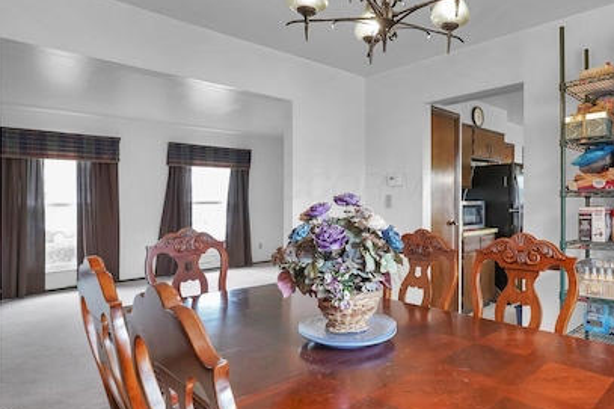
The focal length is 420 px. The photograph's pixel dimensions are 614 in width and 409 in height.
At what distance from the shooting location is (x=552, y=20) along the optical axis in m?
2.52

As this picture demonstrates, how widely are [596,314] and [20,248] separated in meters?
6.50

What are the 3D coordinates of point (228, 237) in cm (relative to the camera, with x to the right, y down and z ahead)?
(-132, 57, 786)

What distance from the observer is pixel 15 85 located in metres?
4.75

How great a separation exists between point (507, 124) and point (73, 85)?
512 cm

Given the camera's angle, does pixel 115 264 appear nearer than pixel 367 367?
No

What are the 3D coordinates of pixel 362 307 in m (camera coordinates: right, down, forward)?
(0.19, 0.32, 1.35)

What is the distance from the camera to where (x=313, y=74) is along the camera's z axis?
3.67 meters

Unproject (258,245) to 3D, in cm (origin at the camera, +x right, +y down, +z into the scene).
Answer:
(-84, 76, 829)

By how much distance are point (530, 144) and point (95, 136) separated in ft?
19.3

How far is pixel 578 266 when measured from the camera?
2.17m

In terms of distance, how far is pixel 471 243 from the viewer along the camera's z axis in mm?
4267

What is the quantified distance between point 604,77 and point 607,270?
3.42ft

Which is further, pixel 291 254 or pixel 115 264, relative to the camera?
pixel 115 264

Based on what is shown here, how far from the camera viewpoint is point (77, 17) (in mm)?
2620

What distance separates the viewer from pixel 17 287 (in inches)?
239

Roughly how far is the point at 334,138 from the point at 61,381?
2725 mm

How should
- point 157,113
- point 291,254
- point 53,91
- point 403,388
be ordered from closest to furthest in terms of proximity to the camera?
point 403,388 → point 291,254 → point 53,91 → point 157,113

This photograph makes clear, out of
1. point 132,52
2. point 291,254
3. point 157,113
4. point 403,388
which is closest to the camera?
point 403,388

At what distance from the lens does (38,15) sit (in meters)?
2.51

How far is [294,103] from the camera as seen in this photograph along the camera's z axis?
3560mm

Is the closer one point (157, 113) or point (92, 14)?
point (92, 14)

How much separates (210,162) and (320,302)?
648cm
